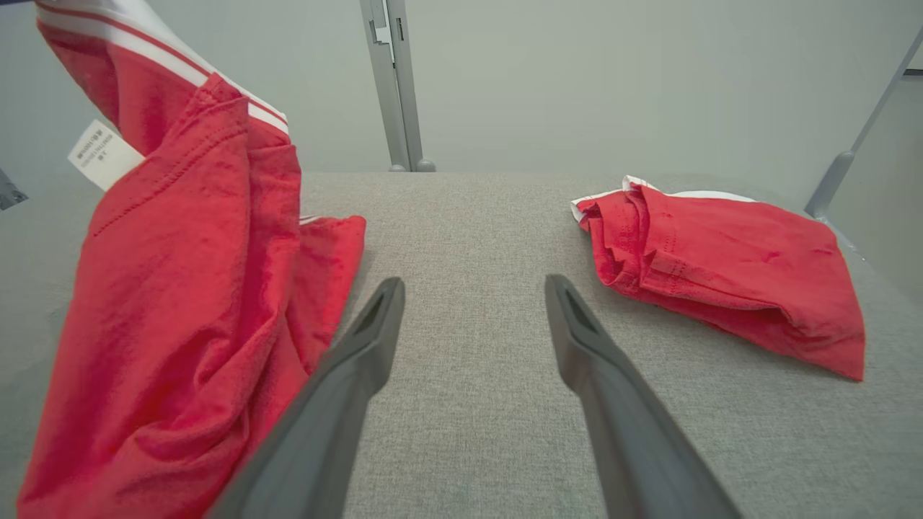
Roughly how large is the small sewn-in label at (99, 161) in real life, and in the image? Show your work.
Physical size ≈ 2.5 cm
Endpoints: (86, 177), (120, 137)
Size in the image = √((120 - 86)² + (177 - 137)²) = 52 px
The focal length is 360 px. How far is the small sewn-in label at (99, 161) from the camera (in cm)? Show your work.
Distance from the camera = focal length · physical size / size in the image = 360 · 2.5 / 52 = 17.3 cm
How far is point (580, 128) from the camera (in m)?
0.700
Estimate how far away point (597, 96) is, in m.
0.662
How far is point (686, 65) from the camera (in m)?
0.620
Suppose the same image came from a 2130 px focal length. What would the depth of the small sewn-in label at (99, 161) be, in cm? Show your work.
Distance from the camera = focal length · physical size / size in the image = 2130 · 2.5 / 52 = 102.4 cm
